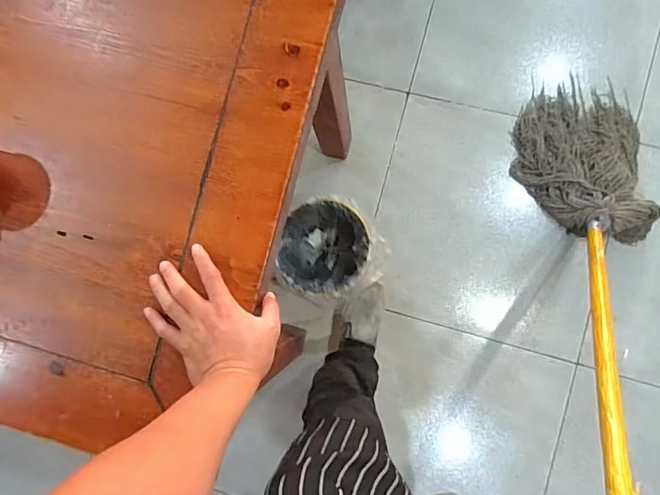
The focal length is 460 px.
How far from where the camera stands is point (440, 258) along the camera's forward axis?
1.248 metres

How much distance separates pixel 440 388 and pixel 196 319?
2.990ft

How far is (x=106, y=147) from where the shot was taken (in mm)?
566

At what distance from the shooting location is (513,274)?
1.233 metres

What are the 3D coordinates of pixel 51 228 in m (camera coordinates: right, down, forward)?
(-0.341, -0.024, 0.562)

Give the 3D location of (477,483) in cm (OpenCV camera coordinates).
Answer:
(38.8, 61.9, 120.4)

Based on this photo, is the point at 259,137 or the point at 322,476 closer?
the point at 259,137

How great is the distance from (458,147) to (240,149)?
0.872 meters

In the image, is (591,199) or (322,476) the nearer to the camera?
(322,476)

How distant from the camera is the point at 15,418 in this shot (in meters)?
0.550

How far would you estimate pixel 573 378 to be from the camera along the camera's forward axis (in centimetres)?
120.7

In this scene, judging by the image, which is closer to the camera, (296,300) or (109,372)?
(109,372)

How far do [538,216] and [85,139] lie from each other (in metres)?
1.077

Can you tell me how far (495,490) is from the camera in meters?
1.198

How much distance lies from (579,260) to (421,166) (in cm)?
48.5

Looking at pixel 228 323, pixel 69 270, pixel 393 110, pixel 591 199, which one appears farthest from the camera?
pixel 393 110

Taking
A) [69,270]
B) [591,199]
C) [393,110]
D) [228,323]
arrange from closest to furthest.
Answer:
[228,323]
[69,270]
[591,199]
[393,110]

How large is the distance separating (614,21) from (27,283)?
155.9 cm

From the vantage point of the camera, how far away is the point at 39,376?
1.808 ft

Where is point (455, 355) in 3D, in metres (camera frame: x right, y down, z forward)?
(0.341, 0.294, 1.246)

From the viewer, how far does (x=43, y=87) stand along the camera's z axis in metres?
0.598

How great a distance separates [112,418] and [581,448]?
3.788ft

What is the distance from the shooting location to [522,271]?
48.52 inches
